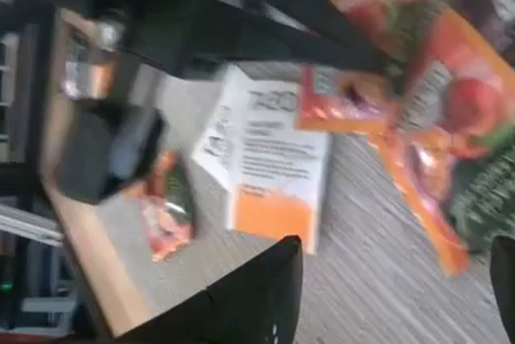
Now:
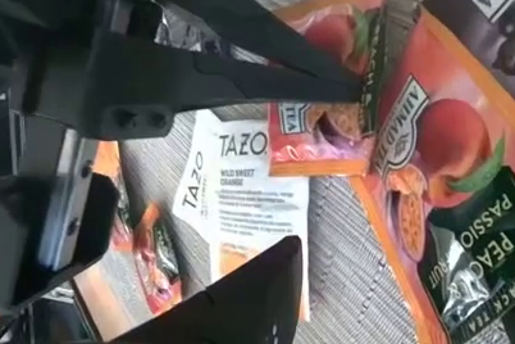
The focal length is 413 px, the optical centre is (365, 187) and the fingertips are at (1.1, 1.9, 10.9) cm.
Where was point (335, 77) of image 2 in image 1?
[365, 51]
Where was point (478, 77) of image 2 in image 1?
[495, 63]
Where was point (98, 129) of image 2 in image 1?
[182, 69]
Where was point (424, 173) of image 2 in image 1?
[449, 132]
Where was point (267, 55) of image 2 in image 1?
[307, 24]
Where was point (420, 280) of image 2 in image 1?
[441, 214]
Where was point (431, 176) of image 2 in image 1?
[454, 134]
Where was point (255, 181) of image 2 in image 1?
[280, 133]
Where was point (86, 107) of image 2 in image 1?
[181, 51]
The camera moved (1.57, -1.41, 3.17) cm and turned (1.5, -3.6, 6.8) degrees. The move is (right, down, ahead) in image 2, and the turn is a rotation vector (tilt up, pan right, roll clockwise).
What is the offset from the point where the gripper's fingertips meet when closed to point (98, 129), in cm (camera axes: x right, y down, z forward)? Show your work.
In image 1: (182, 69)
Lens distortion: small
Corrected for the turn = (182, 69) rotated by (-1.5, 3.6, -6.8) degrees = (202, 104)
Disparity in x = 202 - 98 = 104 px
Pixels from centre = 202 - 365 = -163 px
Depth = (focal length * move right - pixels from centre * move ahead) / disparity = (413 * 1.57 - (-163) * 3.17) / 104 = (648.41 - (-516.71)) / 104 = 1165.12 / 104 = 11.2 cm
Right of the camera = (x - centre x) * depth / focal length = (98 - 365) * 11.2 / 413 = -7.2 cm
Down from the camera = (y - centre y) * depth / focal length = (129 - 187) * 11.2 / 413 = -1.6 cm
Offset = (right, down, depth) - fingertips = (-7.2, -1.6, 11.2) - (1.1, 1.9, 10.9) = (-8.3, -3.5, 0.3) cm
Is that point where the fingertips would close? no
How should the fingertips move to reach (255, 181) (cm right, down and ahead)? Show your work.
In image 1: (280, 133)
Lens distortion: small
Corrected for the turn = (280, 133) rotated by (-1.5, 3.6, -6.8) degrees = (302, 153)
Disparity in x = 302 - 255 = 47 px
Pixels from centre = 302 - 365 = -63 px
Depth = (focal length * move right - pixels from centre * move ahead) / disparity = (413 * 1.57 - (-63) * 3.17) / 47 = (648.41 - (-199.71)) / 47 = 848.12 / 47 = 18.0 cm
Right of the camera = (x - centre x) * depth / focal length = (255 - 365) * 18.0 / 413 = -4.8 cm
Down from the camera = (y - centre y) * depth / focal length = (181 - 187) * 18.0 / 413 = -0.3 cm
Offset = (right, down, depth) - fingertips = (-4.8, -0.3, 18.0) - (1.1, 1.9, 10.9) = (-5.9, -2.2, 7.1) cm
Is that point where the fingertips would close? no
